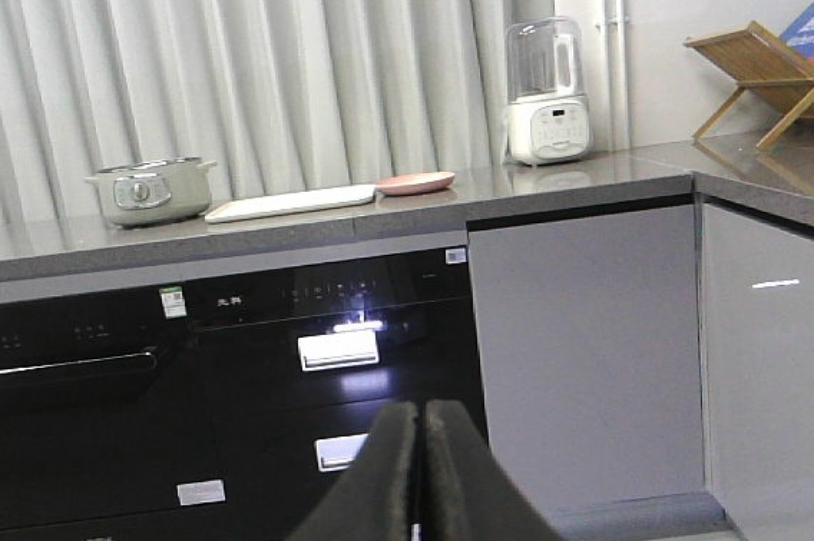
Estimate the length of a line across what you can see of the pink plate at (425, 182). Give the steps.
Actual size ≈ 17.7 cm
Endpoints: (377, 188), (452, 179)
Size in the image = √((452 − 377)² + (188 − 179)²) = 76 px
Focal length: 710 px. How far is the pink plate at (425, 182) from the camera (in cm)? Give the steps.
Distance from the camera = focal length × actual size / size in the image = 710 × 17.7 / 76 = 165.4 cm
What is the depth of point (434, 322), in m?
1.506
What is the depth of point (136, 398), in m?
1.524
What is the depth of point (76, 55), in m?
1.961
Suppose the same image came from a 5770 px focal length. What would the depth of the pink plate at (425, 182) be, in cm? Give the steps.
Distance from the camera = focal length × actual size / size in the image = 5770 × 17.7 / 76 = 1343.8 cm
